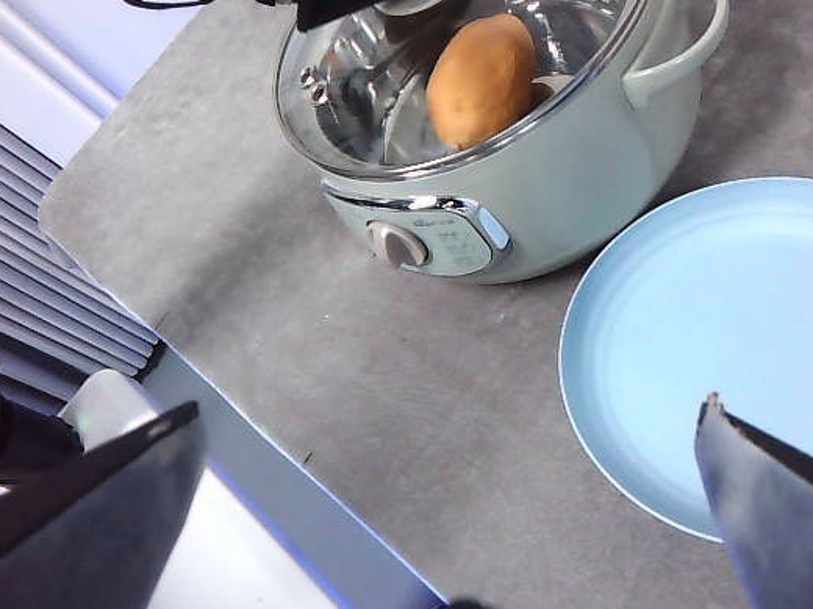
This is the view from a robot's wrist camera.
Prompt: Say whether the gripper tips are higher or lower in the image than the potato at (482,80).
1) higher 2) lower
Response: 2

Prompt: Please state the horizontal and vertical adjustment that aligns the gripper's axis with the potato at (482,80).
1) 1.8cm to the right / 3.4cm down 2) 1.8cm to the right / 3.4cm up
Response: 2

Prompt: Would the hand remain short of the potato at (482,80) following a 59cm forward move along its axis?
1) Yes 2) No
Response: 2

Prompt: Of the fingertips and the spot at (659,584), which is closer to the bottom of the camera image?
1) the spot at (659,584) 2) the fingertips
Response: 1

